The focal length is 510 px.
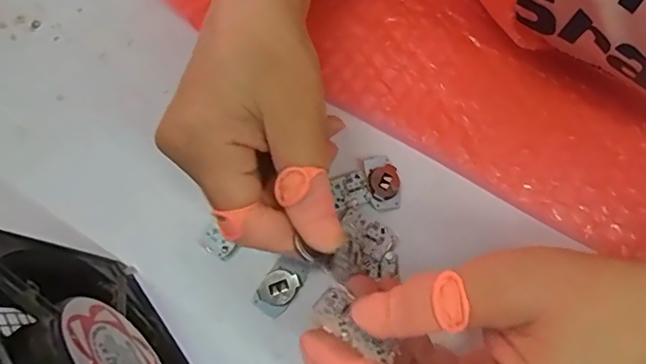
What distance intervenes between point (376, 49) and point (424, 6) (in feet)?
0.15

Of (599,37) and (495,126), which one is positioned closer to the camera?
(599,37)

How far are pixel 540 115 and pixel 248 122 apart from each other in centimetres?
15.9

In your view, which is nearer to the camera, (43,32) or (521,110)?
(521,110)

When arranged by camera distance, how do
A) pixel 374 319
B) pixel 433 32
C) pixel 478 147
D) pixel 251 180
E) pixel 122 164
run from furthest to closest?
pixel 122 164
pixel 433 32
pixel 478 147
pixel 251 180
pixel 374 319

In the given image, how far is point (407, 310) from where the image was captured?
0.623 ft

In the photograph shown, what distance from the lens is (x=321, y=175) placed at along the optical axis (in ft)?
0.74

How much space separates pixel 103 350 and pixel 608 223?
232 mm

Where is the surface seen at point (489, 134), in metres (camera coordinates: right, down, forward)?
(0.089, -0.025, 0.259)

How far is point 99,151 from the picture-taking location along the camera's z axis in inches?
12.70

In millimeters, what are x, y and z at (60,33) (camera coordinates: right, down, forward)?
(-161, -95, 343)

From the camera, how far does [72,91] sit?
1.089 ft

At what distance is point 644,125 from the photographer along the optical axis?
26.2 cm

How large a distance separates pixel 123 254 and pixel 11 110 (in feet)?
0.39

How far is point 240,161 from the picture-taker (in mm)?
219

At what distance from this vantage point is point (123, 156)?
1.046ft

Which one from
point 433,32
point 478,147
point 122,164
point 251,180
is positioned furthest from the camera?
point 122,164

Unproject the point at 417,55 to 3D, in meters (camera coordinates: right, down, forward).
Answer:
(0.054, -0.072, 0.281)

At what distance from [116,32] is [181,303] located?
0.565ft

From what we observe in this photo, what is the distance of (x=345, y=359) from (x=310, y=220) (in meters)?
0.06

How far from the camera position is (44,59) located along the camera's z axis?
1.122 feet

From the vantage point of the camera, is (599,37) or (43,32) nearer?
(599,37)

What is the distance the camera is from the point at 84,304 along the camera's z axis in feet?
0.75
